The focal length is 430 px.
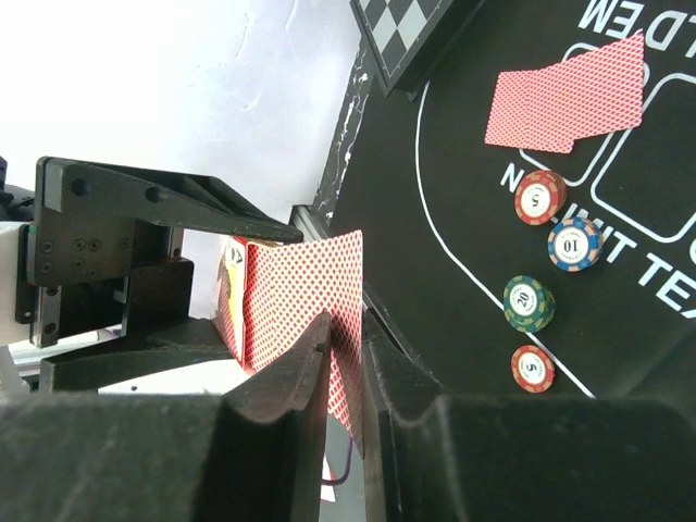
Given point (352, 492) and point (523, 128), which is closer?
point (523, 128)

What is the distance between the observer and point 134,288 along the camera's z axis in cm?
23.6

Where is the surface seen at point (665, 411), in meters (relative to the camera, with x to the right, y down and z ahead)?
(0.025, 0.011, 0.033)

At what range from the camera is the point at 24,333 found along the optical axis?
0.678 ft

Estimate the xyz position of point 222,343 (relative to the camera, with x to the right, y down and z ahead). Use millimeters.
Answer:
(-73, 45, 248)

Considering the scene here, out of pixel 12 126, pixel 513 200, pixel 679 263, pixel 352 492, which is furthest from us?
pixel 352 492

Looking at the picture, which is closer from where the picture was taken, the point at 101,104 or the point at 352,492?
the point at 101,104

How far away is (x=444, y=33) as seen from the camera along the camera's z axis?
1.377ft

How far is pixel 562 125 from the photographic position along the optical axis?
338mm

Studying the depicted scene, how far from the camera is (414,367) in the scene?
0.095 meters

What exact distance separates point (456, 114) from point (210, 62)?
0.352 metres

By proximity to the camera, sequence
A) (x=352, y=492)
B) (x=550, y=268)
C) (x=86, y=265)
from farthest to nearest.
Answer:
(x=352, y=492) → (x=550, y=268) → (x=86, y=265)

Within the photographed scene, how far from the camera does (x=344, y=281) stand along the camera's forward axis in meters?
0.150

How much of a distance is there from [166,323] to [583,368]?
31.1 centimetres

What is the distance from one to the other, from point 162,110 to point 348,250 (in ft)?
1.828

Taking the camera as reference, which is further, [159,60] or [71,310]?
[159,60]

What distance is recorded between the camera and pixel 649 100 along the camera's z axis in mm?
286

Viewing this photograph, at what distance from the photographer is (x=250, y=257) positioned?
204mm

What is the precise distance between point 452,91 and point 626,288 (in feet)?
0.846

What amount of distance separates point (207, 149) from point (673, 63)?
576mm

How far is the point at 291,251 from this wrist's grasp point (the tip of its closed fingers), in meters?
0.041

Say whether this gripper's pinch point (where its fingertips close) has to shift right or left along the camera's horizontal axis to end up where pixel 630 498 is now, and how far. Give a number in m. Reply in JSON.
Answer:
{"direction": "right", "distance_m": 0.021}

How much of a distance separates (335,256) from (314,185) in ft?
1.967

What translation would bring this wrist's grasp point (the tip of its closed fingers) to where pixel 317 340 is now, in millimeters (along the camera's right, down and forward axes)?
(-7, 1, -31)

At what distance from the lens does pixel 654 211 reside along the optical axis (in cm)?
28.7

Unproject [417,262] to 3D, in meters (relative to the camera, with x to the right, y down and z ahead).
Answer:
(0.081, -0.003, 0.507)

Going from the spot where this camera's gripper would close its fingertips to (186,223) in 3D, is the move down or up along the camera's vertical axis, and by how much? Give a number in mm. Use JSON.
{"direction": "up", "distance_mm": 41}
